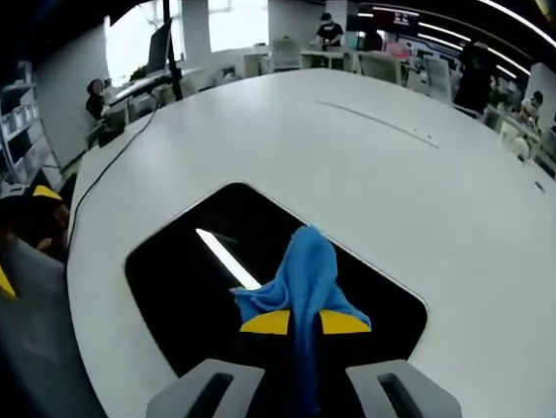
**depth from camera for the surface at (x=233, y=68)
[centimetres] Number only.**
390.6

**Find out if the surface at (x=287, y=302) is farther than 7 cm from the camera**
yes

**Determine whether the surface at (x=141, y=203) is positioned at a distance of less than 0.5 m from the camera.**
yes

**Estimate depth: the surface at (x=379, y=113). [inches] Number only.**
15.3

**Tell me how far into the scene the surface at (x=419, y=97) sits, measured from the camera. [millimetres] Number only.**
592

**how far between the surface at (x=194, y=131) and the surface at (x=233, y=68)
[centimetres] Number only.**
475.9

